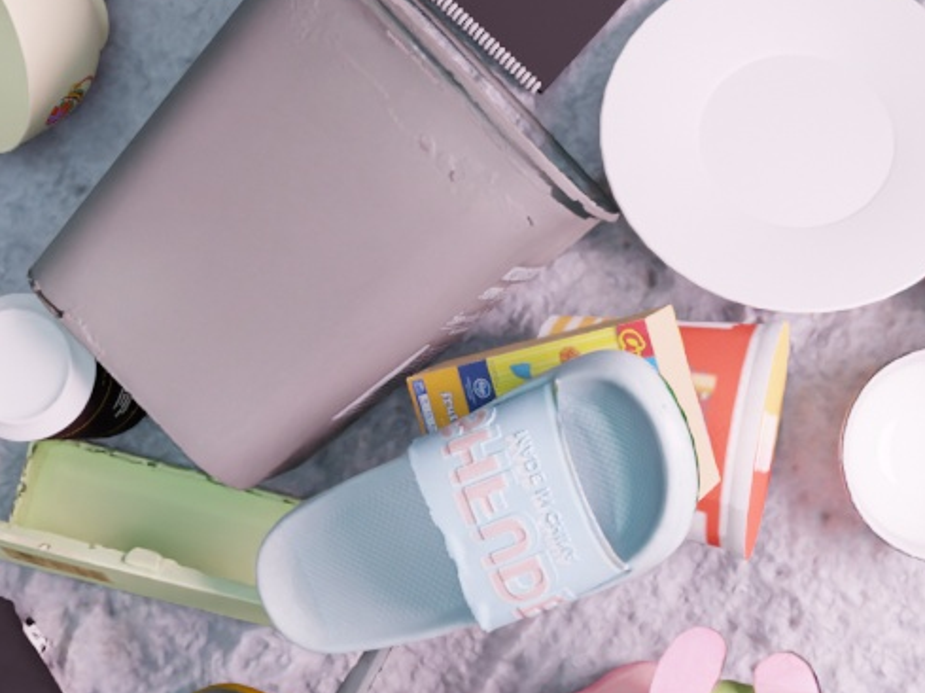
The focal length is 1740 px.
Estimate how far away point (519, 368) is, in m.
0.813
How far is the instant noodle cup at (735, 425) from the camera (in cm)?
90.1
